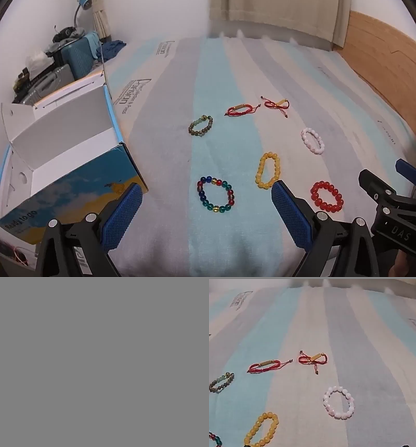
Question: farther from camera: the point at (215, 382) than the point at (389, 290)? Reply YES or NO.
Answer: NO

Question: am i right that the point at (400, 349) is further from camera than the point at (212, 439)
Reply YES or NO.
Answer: YES

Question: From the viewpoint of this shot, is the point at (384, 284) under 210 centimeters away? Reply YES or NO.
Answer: YES

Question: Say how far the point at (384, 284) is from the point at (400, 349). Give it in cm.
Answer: 92.1 centimeters

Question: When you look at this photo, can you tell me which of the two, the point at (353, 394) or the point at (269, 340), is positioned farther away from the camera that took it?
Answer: the point at (269, 340)

